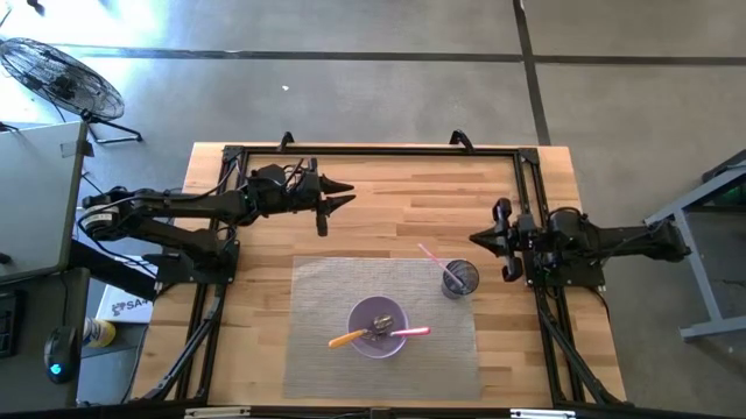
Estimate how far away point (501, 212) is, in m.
0.87
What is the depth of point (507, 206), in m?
0.85
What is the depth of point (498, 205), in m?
0.88
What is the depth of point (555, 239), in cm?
79.1
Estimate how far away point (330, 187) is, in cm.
86.8
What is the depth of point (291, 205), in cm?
82.3
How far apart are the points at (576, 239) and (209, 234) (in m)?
0.85
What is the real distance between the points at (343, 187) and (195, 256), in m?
0.40
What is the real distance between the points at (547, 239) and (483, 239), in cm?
14.0
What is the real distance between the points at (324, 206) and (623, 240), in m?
0.67
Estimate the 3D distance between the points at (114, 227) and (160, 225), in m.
0.13
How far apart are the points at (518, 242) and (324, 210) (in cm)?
43.0
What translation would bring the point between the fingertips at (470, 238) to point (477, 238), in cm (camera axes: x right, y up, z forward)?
1.4, 0.1, -0.8
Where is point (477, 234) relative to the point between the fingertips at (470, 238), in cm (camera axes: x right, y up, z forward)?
1.5, 0.8, -0.4
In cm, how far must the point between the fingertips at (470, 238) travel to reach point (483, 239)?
2.8
